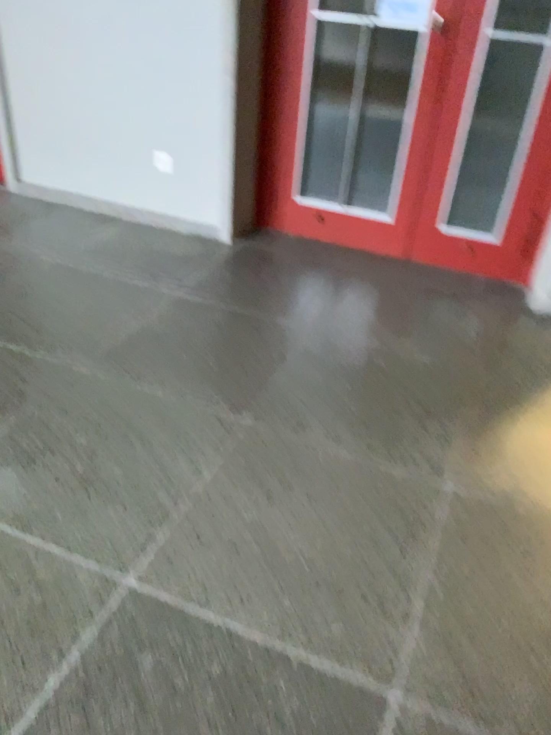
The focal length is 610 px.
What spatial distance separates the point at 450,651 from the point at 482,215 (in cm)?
220

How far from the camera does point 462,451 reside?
1.98 meters

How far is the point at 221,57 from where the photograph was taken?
280 cm

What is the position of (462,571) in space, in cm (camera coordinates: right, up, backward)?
(49, -55, -159)

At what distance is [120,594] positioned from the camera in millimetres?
1461

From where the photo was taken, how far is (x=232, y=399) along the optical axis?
2131 millimetres

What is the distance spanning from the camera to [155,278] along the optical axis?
2855 millimetres

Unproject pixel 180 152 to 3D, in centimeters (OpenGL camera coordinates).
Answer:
(-49, 108, -315)

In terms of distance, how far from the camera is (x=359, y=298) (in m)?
2.83

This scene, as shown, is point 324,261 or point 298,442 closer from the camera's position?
point 298,442

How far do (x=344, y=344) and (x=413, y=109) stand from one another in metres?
1.23

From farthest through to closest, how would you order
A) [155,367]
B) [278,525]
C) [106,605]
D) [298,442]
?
[155,367] > [298,442] > [278,525] > [106,605]

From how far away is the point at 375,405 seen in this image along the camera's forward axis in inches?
84.7

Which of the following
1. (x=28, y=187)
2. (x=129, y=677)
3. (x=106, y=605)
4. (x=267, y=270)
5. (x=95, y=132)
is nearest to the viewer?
(x=129, y=677)

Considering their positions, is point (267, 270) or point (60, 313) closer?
point (60, 313)

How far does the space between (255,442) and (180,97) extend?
192 centimetres

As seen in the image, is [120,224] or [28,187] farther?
[28,187]

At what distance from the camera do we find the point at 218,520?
1.68m

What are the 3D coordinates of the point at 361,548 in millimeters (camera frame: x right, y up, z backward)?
(234, -506, -1630)

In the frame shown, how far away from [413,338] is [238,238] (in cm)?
122

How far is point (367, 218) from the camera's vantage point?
3.21 m

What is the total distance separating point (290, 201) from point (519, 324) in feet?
4.53

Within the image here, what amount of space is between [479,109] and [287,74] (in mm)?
957
